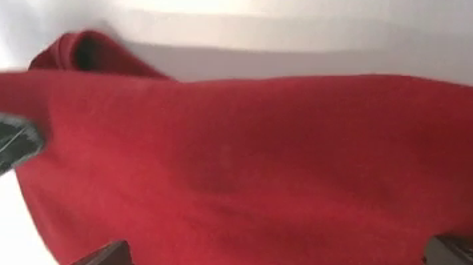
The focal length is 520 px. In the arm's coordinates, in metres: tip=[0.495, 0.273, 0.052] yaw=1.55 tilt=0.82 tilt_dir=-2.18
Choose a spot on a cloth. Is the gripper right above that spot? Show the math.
Cloth: at (296, 264)
Going straight down, the gripper lands at: (316, 227)
Offset right in the image ~ -0.009 m
Offset up in the image ~ -0.018 m
Image right, in the arm's axes = (cos(yaw), sin(yaw)) = (cos(1.55), sin(1.55)) = (0.021, 1.000)
Image up, in the arm's axes = (-sin(yaw), cos(yaw)) = (-1.000, 0.021)
Move = offset right * image right + offset up * image up = -0.009 * (0.021, 1.000) + (-0.018) * (-1.000, 0.021) = (0.018, -0.009) m
New position = tip + move = (0.495, 0.273) + (0.018, -0.009) = (0.513, 0.264) m
Length of the move = sqrt(0.018**2 + (-0.009)**2) = 0.02012 m
Lined up (within 0.02 m)? 0.02012 >= 0.02, so no
